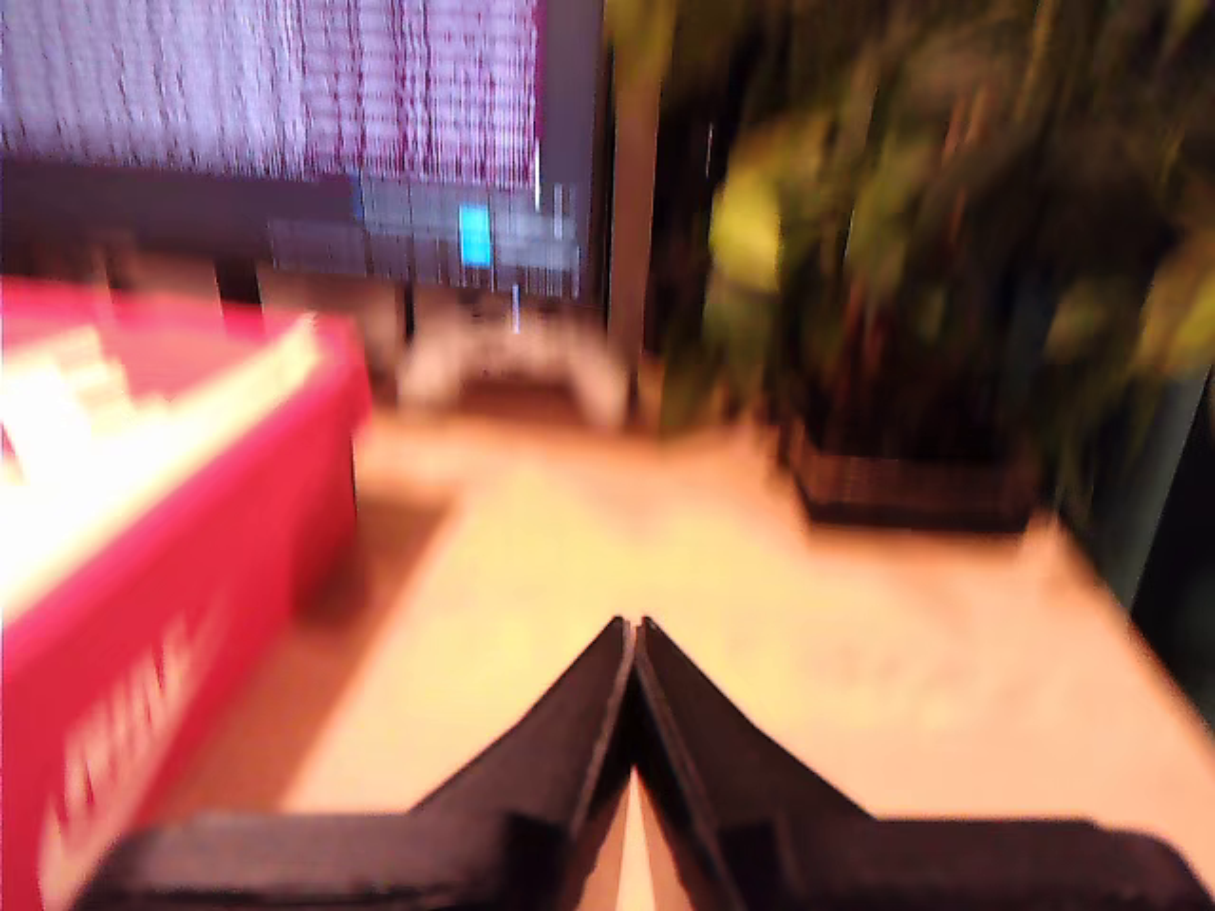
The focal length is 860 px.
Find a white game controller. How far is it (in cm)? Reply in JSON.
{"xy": [458, 346], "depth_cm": 58.0}
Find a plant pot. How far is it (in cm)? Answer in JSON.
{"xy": [942, 494], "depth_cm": 44.4}
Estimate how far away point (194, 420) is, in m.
0.322
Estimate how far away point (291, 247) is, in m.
0.469
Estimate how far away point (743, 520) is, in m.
0.475
